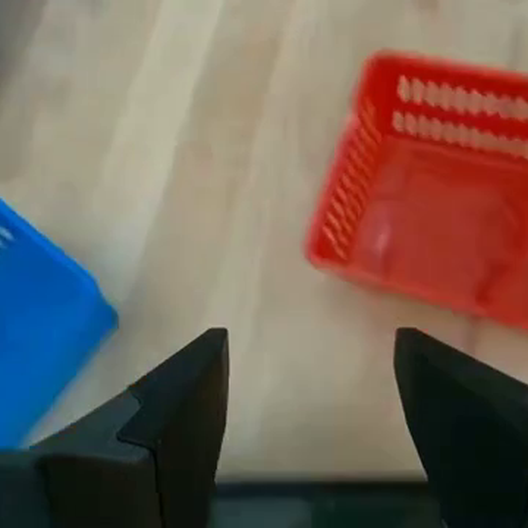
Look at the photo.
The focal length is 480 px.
(1) I need to line up with the red basket seen at (x=517, y=198). How far sideways in millimetres? Tell me briefly.
Solution: 124 mm right, approximately.
(2) If the hand keeps moving straight where it points, how far until the fingertips are level with the red basket seen at (x=517, y=198) in millimetres? Tell me briefly.
Solution: About 158 mm, forward only.
